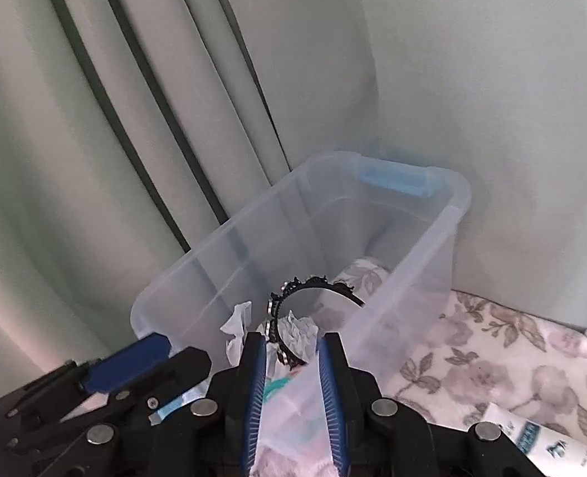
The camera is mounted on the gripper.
Q1. The surface at (296, 407) is how far from the camera?
A1. The surface at (296, 407) has a depth from the camera of 18.1 centimeters.

Q2. What's the camera depth reading for the surface at (373, 73)?
A2. The distance from the camera to the surface at (373, 73) is 28.2 centimeters.

Q3. How far are the surface at (81, 20) and the surface at (386, 162) from each other?
A3. The Euclidean distance from the surface at (81, 20) to the surface at (386, 162) measures 34.1 centimeters.

Q4. Is the surface at (81, 20) out past 9 centimeters from the camera? True or false?
A4. true

Q5. Does the camera see the surface at (101, 413) at a greater distance than the surface at (84, 337)? True or false?
A5. false

Q6. Camera-to-surface at (386, 162) range?
A6. Seen from the camera, the surface at (386, 162) lies at a depth of 35.2 centimeters.

Q7. Estimate depth: the surface at (387, 157).
A7. From where the picture was taken, the surface at (387, 157) is about 35.5 centimeters away.

